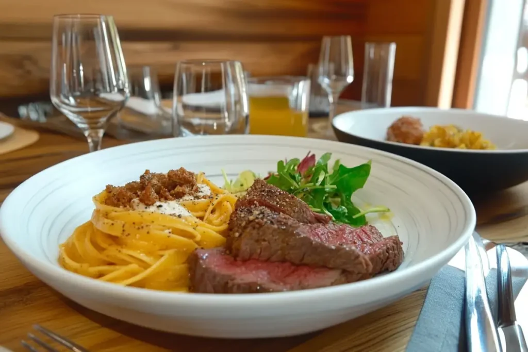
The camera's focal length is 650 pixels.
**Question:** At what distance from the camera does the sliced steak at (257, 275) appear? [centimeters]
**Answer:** The sliced steak at (257, 275) sits about 41.6 centimeters away.

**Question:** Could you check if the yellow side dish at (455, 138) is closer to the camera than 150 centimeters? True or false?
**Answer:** True

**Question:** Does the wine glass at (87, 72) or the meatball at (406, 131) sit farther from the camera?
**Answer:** My answer is the meatball.

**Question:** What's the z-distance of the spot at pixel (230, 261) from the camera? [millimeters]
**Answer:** Close to 432 millimeters.

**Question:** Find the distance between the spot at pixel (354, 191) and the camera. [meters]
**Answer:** It's roughly 0.587 meters from the lens.

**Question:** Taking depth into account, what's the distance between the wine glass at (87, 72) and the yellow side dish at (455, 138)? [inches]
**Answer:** That's roughly 15.2 inches.

